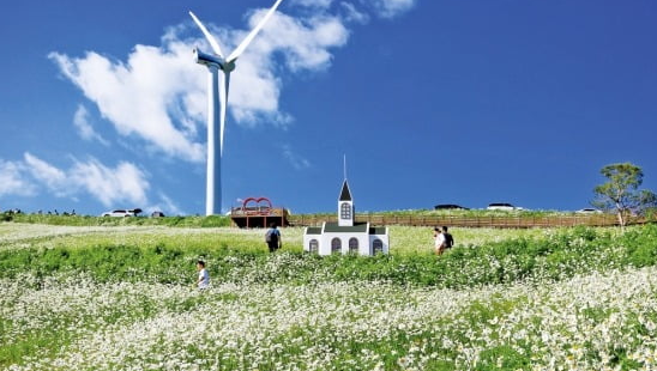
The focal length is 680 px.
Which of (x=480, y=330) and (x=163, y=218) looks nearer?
(x=480, y=330)

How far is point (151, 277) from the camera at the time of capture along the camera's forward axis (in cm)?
3243

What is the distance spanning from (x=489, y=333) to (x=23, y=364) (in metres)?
12.7

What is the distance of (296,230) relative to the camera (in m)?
61.8

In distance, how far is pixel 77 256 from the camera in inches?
1497

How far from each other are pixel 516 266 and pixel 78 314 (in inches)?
650

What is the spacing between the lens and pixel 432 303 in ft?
58.5

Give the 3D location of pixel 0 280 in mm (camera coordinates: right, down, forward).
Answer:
(-16555, 4813, 34545)

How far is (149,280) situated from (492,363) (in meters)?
24.1

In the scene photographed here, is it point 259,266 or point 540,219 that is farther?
point 540,219

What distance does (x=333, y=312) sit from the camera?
55.2 feet

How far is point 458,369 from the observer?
432 inches

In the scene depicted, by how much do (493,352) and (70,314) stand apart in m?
18.0

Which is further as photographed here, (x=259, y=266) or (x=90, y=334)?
(x=259, y=266)

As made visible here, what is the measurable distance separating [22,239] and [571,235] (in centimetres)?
4786

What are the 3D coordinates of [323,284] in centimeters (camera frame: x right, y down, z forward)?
(-21, 383, 2620)

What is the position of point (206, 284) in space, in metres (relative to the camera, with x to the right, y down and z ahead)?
(-4.88, 3.97, 27.30)

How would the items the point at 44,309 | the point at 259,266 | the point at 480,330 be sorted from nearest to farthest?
the point at 480,330, the point at 44,309, the point at 259,266

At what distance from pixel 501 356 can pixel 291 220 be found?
6344cm

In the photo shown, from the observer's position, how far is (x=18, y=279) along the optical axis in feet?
113

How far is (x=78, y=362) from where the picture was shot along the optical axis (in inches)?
653

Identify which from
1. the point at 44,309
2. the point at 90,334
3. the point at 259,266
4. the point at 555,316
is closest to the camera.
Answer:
the point at 555,316

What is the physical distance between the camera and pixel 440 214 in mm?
74980
